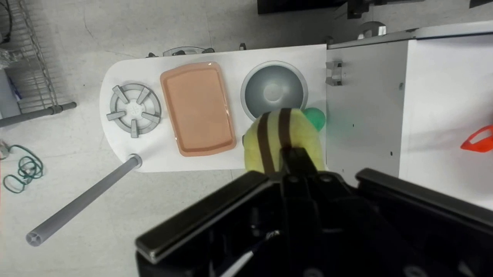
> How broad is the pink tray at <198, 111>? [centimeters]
15.0 cm
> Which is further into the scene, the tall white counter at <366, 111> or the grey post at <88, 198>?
the grey post
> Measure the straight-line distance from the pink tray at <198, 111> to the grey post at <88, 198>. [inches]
12.0 in
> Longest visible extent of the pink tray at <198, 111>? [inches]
9.1 in
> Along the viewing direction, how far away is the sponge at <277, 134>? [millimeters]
176 mm
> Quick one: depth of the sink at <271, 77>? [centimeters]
69.5 cm
